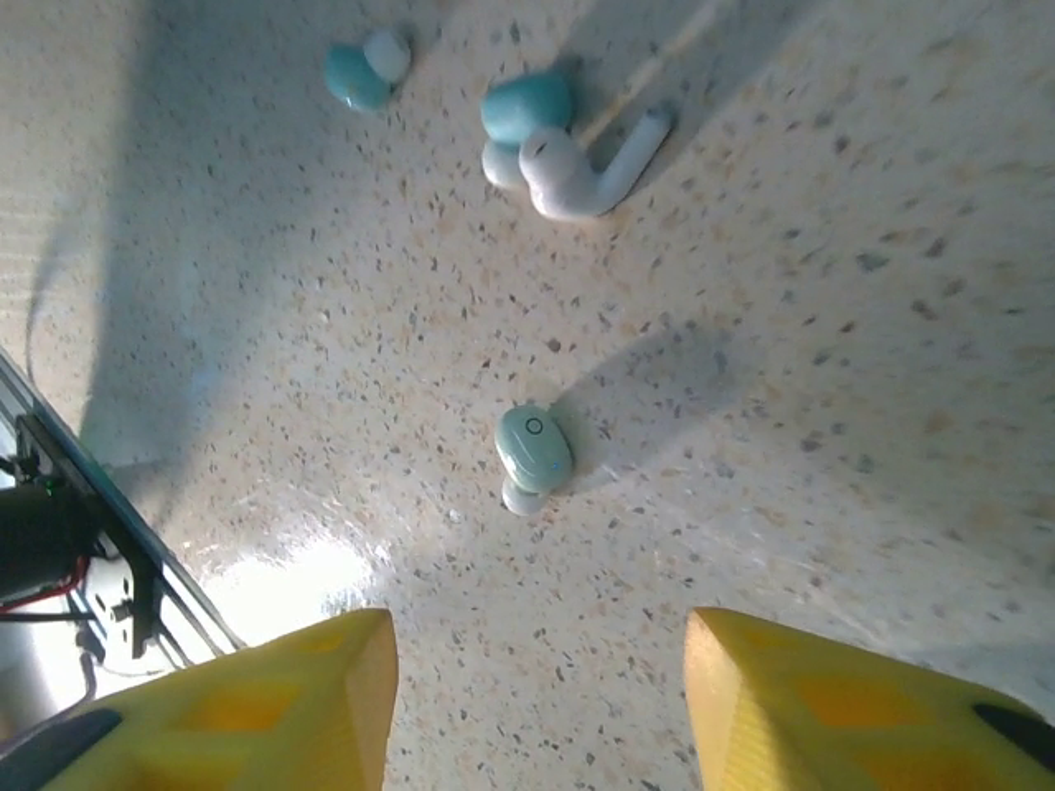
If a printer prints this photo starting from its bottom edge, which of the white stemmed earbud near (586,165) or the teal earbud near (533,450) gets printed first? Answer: the teal earbud
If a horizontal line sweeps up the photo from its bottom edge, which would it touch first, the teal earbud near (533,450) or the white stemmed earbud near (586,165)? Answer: the teal earbud
